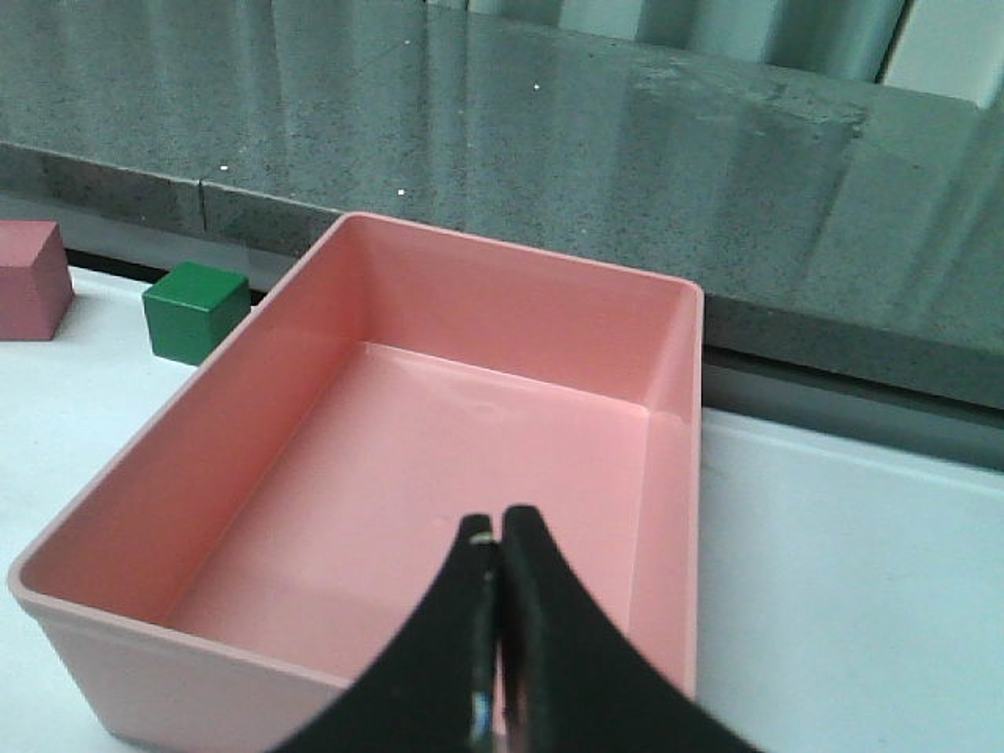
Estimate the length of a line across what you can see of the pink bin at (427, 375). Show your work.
Physical size ≈ 25.4 cm
Edges: (96, 478), (697, 490)
Size in the image = √((697 - 96)² + (490 - 478)²) = 601 px
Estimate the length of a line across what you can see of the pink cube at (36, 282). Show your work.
Physical size ≈ 7.8 cm
Edges: (36, 221), (36, 339)
Size in the image = 339 - 221 = 118 px
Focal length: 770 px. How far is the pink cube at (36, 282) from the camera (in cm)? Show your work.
Distance from the camera = focal length · physical size / size in the image = 770 · 7.8 / 118 = 50.9 cm
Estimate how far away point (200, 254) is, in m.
0.576
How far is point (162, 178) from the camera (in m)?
0.541
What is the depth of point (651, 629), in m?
0.344
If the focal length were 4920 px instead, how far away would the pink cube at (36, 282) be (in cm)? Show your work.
Distance from the camera = focal length · physical size / size in the image = 4920 · 7.8 / 118 = 325.2 cm
